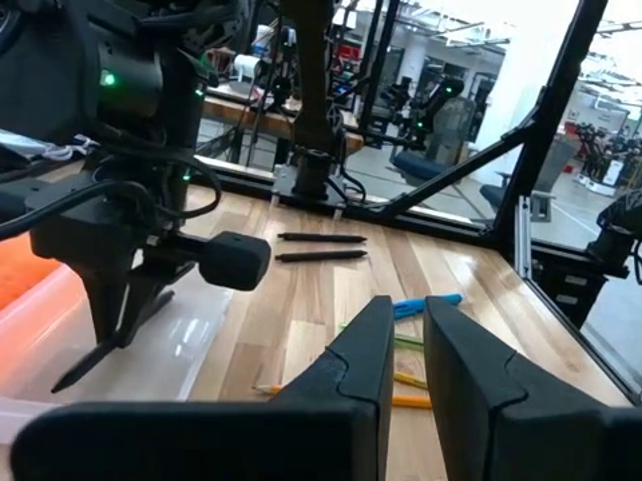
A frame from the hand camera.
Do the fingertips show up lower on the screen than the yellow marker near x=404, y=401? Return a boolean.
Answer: False.
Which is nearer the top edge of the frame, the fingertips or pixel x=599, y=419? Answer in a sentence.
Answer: The fingertips are closer to the top edge than pixel x=599, y=419.
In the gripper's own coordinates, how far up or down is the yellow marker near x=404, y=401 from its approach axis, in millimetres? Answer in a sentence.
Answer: In the gripper's frame, the yellow marker near x=404, y=401 sits relative to its pointing line, up or down, at 190 mm down.
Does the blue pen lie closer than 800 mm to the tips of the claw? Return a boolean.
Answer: True
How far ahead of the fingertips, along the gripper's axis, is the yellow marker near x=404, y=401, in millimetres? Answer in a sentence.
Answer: Measured along the approach axis, the fingertips are short of the yellow marker near x=404, y=401 by 196 mm.
